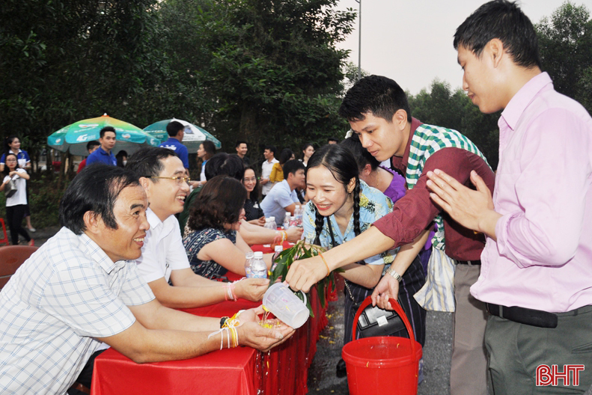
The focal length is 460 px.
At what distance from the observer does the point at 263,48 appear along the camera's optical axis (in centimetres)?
1882

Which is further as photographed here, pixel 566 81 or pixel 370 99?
pixel 566 81

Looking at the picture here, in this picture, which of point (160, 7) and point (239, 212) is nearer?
point (239, 212)

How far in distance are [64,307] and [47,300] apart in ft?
0.23

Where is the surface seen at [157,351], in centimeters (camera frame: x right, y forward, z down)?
(-51, 169, 57)

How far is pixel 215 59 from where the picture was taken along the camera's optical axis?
17424 millimetres

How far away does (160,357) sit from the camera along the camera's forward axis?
1.70m

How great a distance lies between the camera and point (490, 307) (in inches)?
53.6

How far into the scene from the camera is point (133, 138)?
355 inches

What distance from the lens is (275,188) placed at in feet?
20.0

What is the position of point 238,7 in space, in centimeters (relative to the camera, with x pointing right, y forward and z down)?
(-241, 1916, -795)

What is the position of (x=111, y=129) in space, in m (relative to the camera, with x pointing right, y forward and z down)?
(-2.72, 6.71, -1.01)

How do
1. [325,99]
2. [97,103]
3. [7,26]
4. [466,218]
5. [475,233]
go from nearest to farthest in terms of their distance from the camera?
[466,218] → [475,233] → [7,26] → [97,103] → [325,99]

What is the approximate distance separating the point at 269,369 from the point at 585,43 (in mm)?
30459

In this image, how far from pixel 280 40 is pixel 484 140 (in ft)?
53.8

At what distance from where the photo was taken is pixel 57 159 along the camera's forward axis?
22.7m

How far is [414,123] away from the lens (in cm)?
236

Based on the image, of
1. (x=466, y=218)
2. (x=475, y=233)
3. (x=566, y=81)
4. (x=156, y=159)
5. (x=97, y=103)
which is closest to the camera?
(x=466, y=218)

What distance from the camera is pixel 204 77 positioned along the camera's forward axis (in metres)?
18.2

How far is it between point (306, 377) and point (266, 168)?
6580mm

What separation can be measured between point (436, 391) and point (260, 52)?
17.0m

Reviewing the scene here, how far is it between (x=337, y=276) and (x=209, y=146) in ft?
13.5

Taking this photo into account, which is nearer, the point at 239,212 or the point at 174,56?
the point at 239,212
